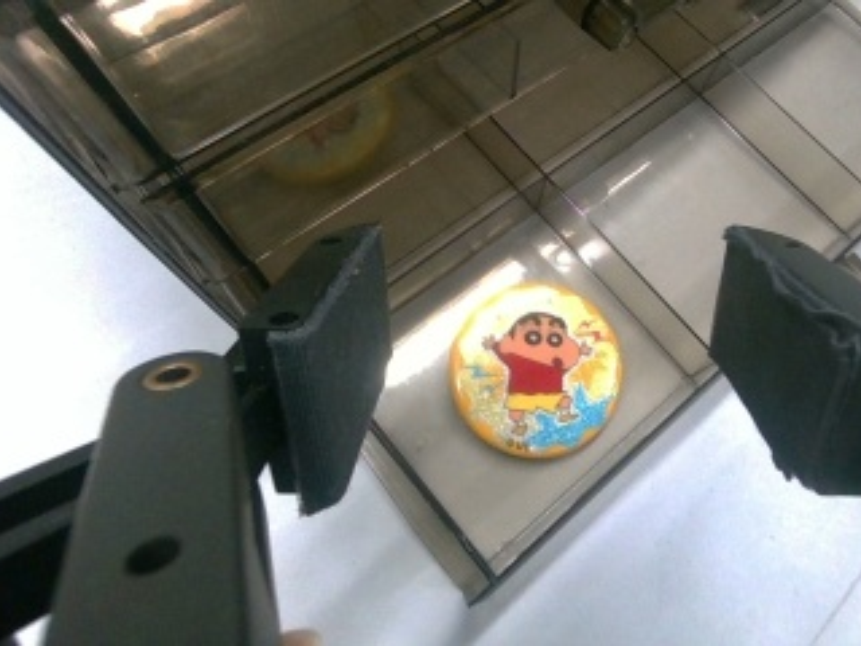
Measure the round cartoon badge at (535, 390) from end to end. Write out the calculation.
Real size ~ 4.3 cm
Edges: (535, 286), (535, 456)
Size in pixels = 456 - 286 = 170 px
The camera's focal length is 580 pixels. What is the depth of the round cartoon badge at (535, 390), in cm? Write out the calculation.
Depth = focal length * real size / size in pixels = 580 * 4.3 / 170 = 14.7 cm
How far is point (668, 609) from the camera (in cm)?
13.7
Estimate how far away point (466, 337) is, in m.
0.147
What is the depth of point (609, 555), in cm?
14.0
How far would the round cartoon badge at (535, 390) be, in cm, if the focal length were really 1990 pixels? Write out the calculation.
Depth = focal length * real size / size in pixels = 1990 * 4.3 / 170 = 50.3 cm
